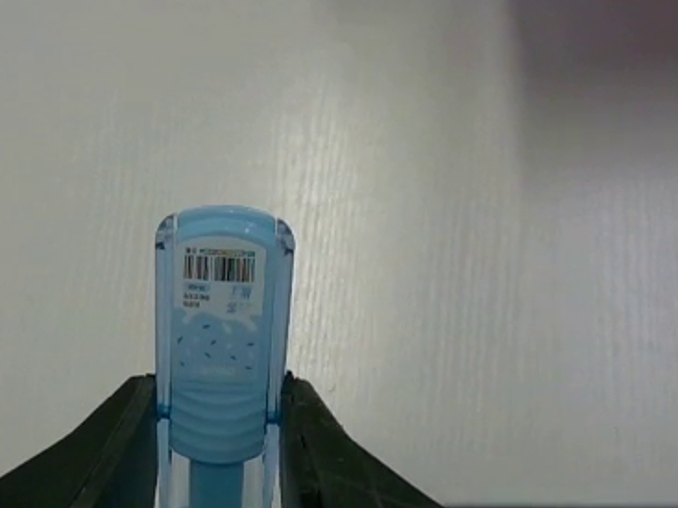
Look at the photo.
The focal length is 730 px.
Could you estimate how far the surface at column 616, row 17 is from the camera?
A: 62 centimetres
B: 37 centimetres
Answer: B
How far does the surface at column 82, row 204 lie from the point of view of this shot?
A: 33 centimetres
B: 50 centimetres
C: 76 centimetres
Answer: A
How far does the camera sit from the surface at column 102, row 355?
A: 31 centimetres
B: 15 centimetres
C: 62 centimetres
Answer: A
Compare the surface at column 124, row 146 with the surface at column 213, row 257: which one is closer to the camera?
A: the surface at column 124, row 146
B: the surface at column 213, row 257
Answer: B
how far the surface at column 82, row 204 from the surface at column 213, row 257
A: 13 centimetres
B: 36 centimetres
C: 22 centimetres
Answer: C
